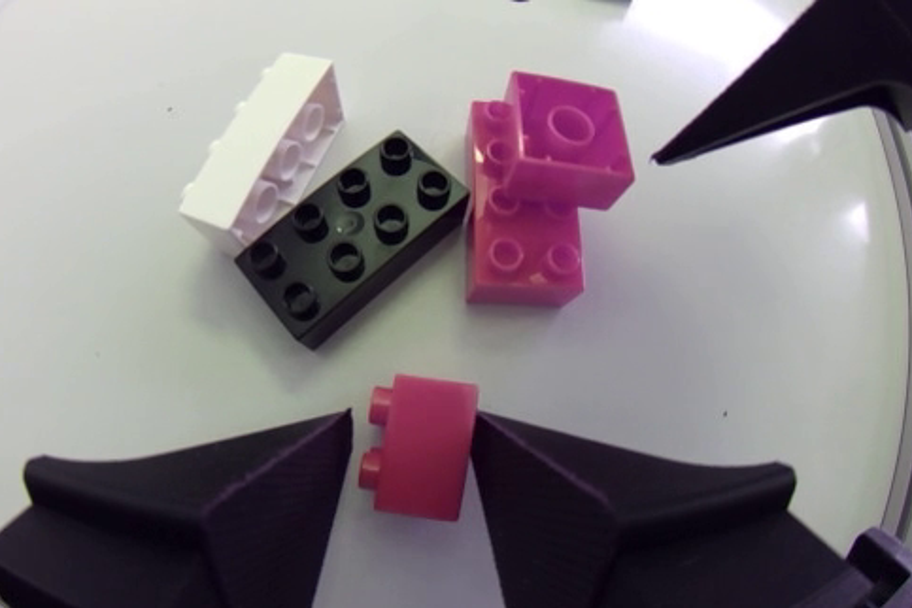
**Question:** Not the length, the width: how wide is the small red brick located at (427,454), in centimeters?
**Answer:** The small red brick located at (427,454): about 1.9 cm.

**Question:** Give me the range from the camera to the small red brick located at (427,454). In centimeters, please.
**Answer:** I'd estimate 8.8 cm.

